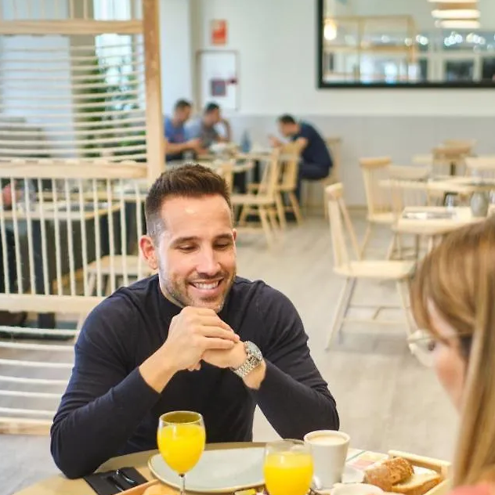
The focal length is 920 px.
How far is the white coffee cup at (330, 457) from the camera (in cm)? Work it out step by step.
Edges: (326, 430), (326, 491)
Actual size ≈ 10.7 cm
Size in the image = 491 − 430 = 61 px
Distance from the camera = focal length × actual size ÷ size in the image = 920 × 10.7 ÷ 61 = 161.4 cm
